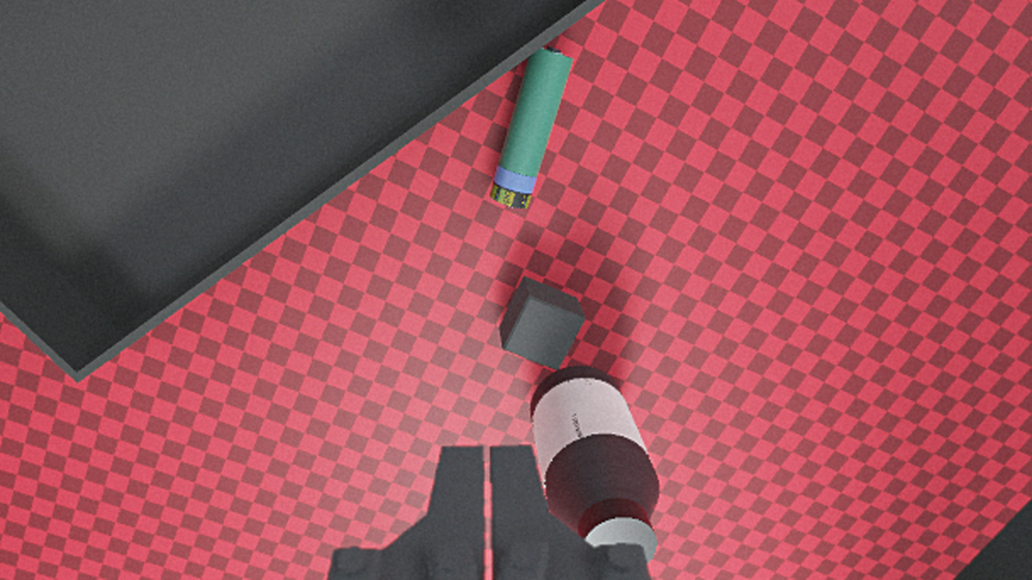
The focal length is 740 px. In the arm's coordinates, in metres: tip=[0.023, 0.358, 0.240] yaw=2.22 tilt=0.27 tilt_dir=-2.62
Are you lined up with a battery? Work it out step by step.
Battery: at (531, 126)
Spot straight below the gripper: (465, 196)
Gap right in the picture: about 0.028 m
Gap up in the picture: about 0.033 m
Picture right, in the arm's axes = (cos(yaw), sin(yaw)) = (cos(2.22), sin(2.22)) = (-0.605, 0.797)
Picture up, in the arm's axes = (-sin(yaw), cos(yaw)) = (-0.797, -0.605)
Move = gap right * picture right + gap up * picture up = 0.028 * (-0.605, 0.797) + 0.033 * (-0.797, -0.605) = (-0.043, 0.002) m
New position = tip + move = (0.023, 0.358) + (-0.043, 0.002) = (-0.020, 0.360) m
Length of the move = sqrt((-0.043)^2 + 0.002^2) = 0.043 m
Lined up (within 0.02 m)? 0.043 >= 0.02, so no
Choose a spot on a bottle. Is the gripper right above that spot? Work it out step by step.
Bottle: at (593, 458)
Spot straight below the gripper: (465, 196)
Gap right in the picture: about 0.050 m
Gap up in the picture: about -0.092 m
Picture right, in the arm's axes = (cos(yaw), sin(yaw)) = (cos(2.22), sin(2.22)) = (-0.605, 0.797)
Picture up, in the arm's axes = (-sin(yaw), cos(yaw)) = (-0.797, -0.605)
Move = gap right * picture right + gap up * picture up = 0.050 * (-0.605, 0.797) + (-0.092) * (-0.797, -0.605) = (0.043, 0.096) m
New position = tip + move = (0.023, 0.358) + (0.043, 0.096) = (0.066, 0.454) m
Length of the move = sqrt(0.043^2 + 0.096^2) = 0.105 m
Lined up (within 0.02 m)? 0.105 >= 0.02, so no
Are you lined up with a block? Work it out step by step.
Block: at (541, 323)
Spot straight below the gripper: (465, 196)
Gap right in the picture: about 0.033 m
Gap up in the picture: about -0.053 m
Picture right, in the arm's axes = (cos(yaw), sin(yaw)) = (cos(2.22), sin(2.22)) = (-0.605, 0.797)
Picture up, in the arm's axes = (-sin(yaw), cos(yaw)) = (-0.797, -0.605)
Move = gap right * picture right + gap up * picture up = 0.033 * (-0.605, 0.797) + (-0.053) * (-0.797, -0.605) = (0.022, 0.058) m
New position = tip + move = (0.023, 0.358) + (0.022, 0.058) = (0.045, 0.416) m
Length of the move = sqrt(0.022^2 + 0.058^2) = 0.062 m
Lined up (within 0.02 m)? 0.062 >= 0.02, so no
